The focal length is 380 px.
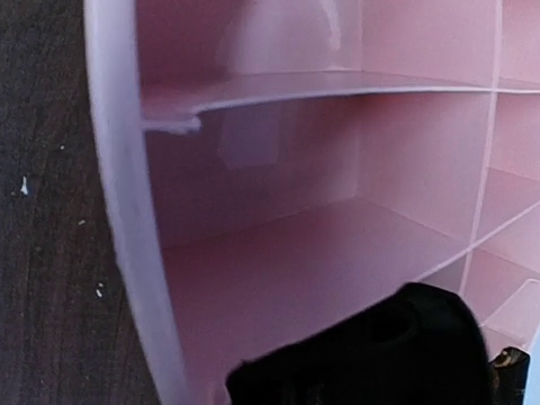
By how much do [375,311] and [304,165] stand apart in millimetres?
74

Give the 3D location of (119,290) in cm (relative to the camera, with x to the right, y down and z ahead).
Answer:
(-5.8, 3.4, 13.7)

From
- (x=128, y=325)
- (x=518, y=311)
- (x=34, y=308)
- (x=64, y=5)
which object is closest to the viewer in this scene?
(x=64, y=5)

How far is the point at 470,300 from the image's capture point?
191 mm

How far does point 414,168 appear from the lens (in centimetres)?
14.8

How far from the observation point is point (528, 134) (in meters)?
0.194

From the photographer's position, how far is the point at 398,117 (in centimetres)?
14.9

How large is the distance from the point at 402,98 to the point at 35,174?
0.139 meters

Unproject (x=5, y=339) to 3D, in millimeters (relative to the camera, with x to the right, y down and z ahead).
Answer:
(-102, 53, 116)

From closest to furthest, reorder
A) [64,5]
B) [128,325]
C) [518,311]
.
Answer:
[64,5]
[128,325]
[518,311]

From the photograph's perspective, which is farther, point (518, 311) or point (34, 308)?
point (518, 311)

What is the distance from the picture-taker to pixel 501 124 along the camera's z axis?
0.681 ft

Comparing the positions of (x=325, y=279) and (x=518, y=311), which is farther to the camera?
(x=518, y=311)

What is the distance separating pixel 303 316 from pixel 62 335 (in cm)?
9.7

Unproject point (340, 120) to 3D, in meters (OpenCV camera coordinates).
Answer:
(0.030, -0.035, 0.161)

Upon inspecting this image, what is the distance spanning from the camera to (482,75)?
0.368ft

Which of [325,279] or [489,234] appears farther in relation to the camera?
[489,234]

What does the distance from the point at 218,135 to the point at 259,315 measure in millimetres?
66

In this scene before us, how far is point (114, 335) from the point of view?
0.141 metres

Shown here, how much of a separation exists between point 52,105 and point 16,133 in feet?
0.049

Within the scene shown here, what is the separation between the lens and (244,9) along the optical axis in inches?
4.88

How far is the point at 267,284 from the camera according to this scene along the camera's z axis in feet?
0.383

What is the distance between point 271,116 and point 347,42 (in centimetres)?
4.7
